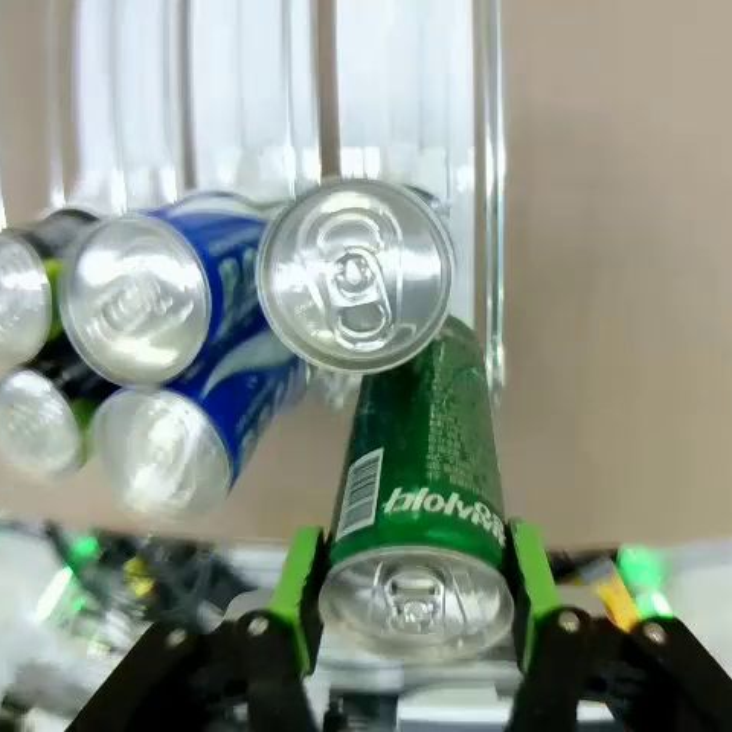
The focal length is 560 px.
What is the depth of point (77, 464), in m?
0.19
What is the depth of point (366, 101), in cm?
24.0
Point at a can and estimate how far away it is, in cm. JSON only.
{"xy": [417, 590], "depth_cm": 11.6}
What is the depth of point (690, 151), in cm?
24.9
